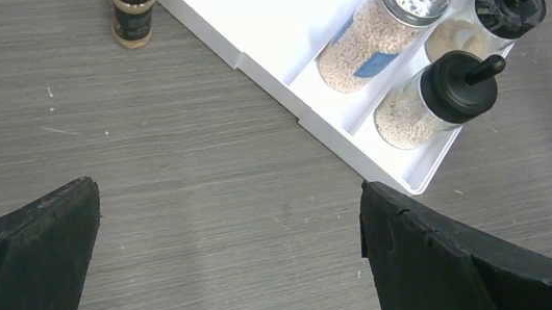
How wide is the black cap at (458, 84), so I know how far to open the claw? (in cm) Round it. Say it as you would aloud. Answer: six centimetres
